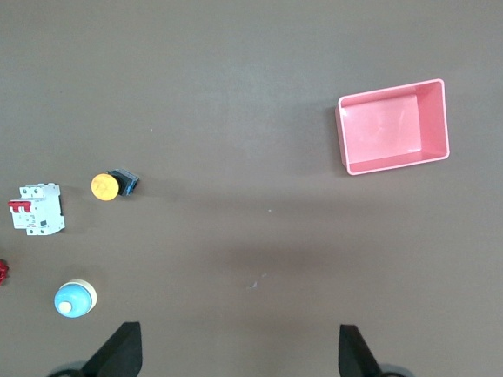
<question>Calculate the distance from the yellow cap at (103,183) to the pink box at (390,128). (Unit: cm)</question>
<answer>44.0</answer>
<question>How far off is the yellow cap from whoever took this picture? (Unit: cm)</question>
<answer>47.9</answer>
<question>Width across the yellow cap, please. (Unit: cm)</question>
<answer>4.0</answer>
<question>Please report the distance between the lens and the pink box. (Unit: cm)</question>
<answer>52.9</answer>
